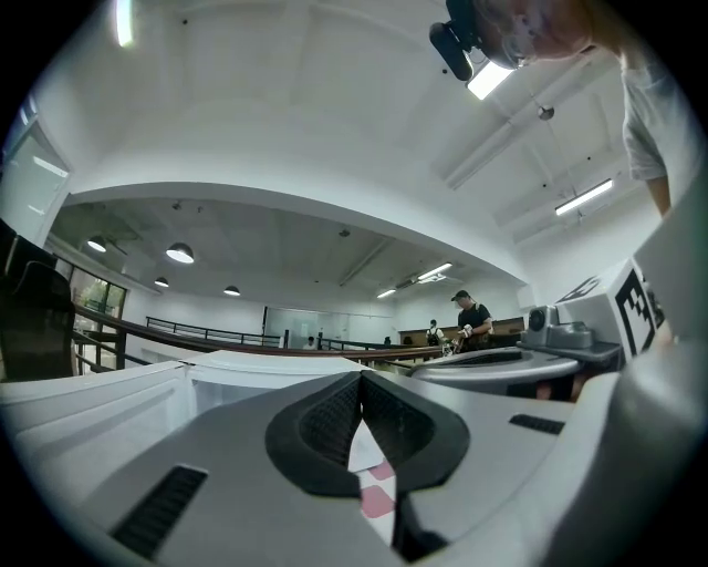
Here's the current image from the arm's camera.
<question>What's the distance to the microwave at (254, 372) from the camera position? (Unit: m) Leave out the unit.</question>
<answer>0.28</answer>
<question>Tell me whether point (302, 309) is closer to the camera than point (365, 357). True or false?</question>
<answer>false</answer>
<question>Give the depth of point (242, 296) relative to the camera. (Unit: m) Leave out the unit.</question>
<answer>4.92</answer>
